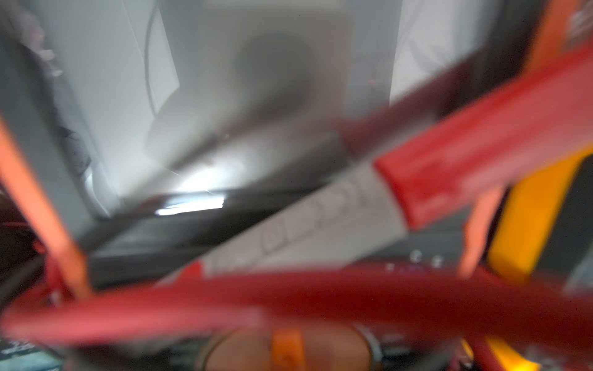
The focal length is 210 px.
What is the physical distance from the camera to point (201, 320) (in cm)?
6.3

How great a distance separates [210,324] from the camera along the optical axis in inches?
2.53

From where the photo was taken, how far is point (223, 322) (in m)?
0.064

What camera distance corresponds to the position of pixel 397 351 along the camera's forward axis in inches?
2.93

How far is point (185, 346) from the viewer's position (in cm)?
7.4

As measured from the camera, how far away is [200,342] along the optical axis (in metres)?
0.071

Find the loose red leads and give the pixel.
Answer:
[289,299]

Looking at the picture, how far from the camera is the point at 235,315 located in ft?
0.211
